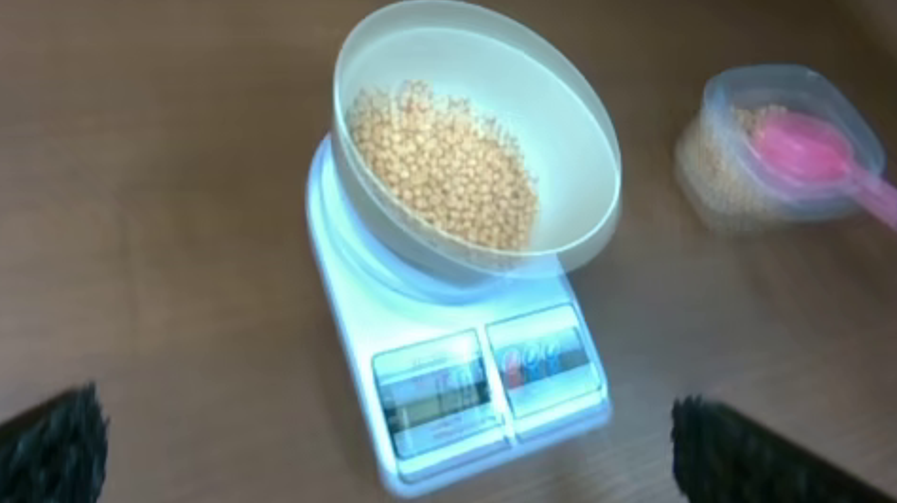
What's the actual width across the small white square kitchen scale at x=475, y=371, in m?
0.170

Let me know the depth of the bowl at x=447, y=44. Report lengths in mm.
379

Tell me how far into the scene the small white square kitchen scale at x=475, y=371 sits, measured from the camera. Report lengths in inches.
13.5

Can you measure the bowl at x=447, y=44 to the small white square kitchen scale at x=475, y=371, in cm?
19.6

